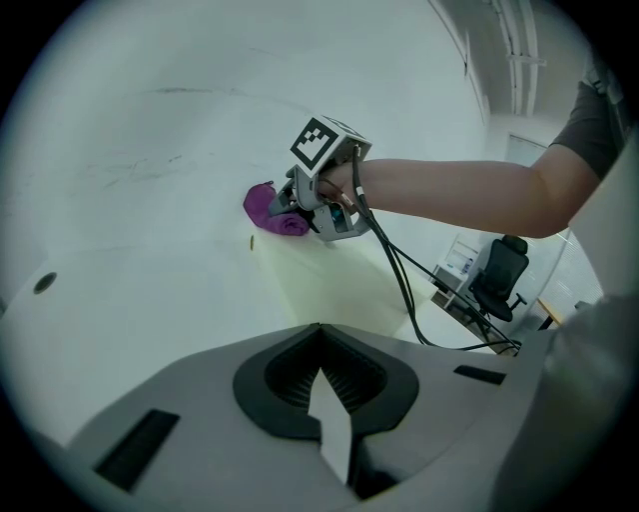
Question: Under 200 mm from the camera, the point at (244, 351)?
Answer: yep

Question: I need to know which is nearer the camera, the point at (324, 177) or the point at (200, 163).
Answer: the point at (324, 177)

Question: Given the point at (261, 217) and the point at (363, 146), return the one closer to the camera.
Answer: the point at (363, 146)

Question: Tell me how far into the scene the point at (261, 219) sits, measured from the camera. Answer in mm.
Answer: roughly 280 mm

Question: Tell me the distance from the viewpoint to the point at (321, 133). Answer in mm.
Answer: roughly 147 mm

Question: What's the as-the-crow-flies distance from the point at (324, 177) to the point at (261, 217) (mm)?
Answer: roughly 158 mm

